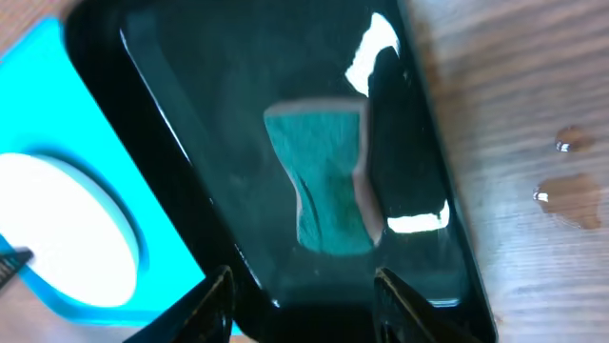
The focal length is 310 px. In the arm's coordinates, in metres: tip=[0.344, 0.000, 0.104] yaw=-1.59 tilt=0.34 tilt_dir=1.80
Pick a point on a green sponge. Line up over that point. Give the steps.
Green sponge: at (314, 134)
Spot straight below the gripper: (356, 155)
Offset right in the image ~ -0.024 m
Offset up in the image ~ 0.010 m
Image right, in the arm's axes = (cos(yaw), sin(yaw)) = (cos(-1.59), sin(-1.59)) = (-0.019, -1.000)
Image up, in the arm's axes = (-sin(yaw), cos(yaw)) = (1.000, -0.019)
Move = offset right * image right + offset up * image up = -0.024 * (-0.019, -1.000) + 0.010 * (1.000, -0.019) = (0.010, 0.024) m
Goal = tip + move = (0.344, 0.000) + (0.010, 0.024) = (0.354, 0.024) m
Distance to move = sqrt(0.010**2 + 0.024**2) = 0.026 m
Already lined up (within 0.02 m)? 0.026 >= 0.02, so no
